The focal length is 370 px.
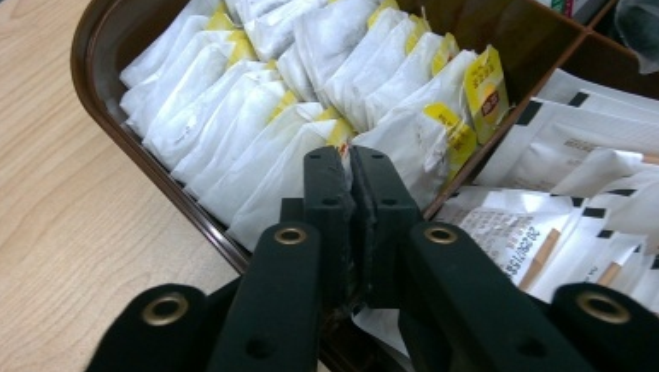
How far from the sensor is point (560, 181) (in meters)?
0.12

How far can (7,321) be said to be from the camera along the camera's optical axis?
0.473 feet

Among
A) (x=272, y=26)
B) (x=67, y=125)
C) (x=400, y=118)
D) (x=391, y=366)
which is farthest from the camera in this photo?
(x=67, y=125)

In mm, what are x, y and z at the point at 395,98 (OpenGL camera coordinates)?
(23, 31, -134)

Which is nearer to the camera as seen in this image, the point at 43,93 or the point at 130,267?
the point at 130,267

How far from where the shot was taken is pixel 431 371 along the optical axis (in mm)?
69

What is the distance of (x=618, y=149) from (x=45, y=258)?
21.5 cm

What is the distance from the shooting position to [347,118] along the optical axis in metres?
0.14

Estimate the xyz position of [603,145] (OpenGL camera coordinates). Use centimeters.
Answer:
(8.1, 1.2, -11.2)

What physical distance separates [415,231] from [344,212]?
16 mm

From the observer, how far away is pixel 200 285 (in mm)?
147

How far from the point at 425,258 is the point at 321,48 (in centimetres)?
9.9

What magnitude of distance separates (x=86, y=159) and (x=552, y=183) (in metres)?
0.20

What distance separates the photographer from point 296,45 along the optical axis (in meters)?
0.14

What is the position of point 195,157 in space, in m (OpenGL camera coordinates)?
(-0.047, 0.010, -0.127)

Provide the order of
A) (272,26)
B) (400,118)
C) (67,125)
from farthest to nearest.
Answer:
(67,125), (272,26), (400,118)

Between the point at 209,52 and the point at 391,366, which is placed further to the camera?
the point at 209,52

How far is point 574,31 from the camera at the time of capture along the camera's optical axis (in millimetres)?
122

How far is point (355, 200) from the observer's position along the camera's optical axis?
95 millimetres

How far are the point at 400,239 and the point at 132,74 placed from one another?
0.12 meters

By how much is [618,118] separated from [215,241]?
0.394ft

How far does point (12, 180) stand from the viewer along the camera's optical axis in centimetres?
16.8

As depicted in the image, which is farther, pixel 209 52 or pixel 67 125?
pixel 67 125
